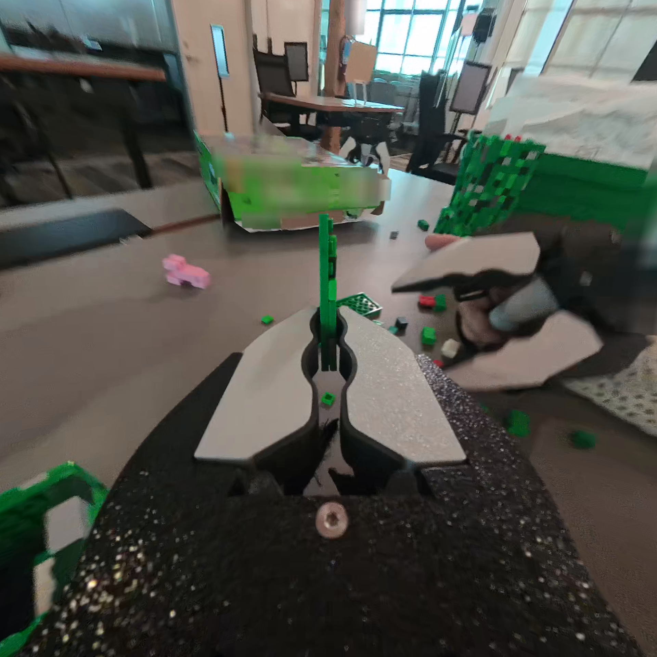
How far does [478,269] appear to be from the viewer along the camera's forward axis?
0.154m

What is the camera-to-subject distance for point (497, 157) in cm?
32.0

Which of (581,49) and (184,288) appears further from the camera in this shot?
(581,49)

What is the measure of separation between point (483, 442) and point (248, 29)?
492.2 centimetres

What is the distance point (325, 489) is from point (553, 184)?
0.524m

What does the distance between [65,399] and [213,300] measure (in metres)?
0.133

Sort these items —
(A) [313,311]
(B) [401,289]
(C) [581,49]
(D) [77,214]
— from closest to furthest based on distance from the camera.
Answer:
1. (A) [313,311]
2. (B) [401,289]
3. (D) [77,214]
4. (C) [581,49]

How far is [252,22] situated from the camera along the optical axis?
3.218 metres

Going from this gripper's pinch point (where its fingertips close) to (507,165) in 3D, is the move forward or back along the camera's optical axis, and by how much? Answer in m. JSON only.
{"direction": "forward", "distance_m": 0.181}

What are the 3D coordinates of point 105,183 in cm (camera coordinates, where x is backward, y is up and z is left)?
(-241.7, 127.4, 195.5)

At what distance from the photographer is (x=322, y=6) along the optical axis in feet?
12.666

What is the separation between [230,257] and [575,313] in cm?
33.0

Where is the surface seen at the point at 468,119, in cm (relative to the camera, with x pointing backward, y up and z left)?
(-455.0, 345.4, -231.3)

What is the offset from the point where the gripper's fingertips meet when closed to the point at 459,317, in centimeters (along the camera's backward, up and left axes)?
(-12.4, 0.1, -12.6)

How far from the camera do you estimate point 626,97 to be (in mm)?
414

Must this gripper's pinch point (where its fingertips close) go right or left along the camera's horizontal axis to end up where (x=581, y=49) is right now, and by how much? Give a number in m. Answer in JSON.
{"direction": "right", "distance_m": 4.099}

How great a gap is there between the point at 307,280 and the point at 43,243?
0.310 m

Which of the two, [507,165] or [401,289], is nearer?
[401,289]

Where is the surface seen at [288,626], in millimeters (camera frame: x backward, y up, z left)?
(-39, -42, 6)

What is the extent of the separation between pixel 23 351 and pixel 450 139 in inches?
90.31

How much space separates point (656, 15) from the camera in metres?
3.940

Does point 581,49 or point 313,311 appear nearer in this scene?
point 313,311

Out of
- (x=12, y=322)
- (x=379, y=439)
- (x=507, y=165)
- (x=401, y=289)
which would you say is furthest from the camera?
(x=507, y=165)

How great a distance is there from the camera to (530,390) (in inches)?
8.90

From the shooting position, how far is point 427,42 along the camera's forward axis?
184.24 inches

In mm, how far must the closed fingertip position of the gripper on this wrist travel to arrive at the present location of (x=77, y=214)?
453

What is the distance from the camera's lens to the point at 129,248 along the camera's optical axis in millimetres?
334
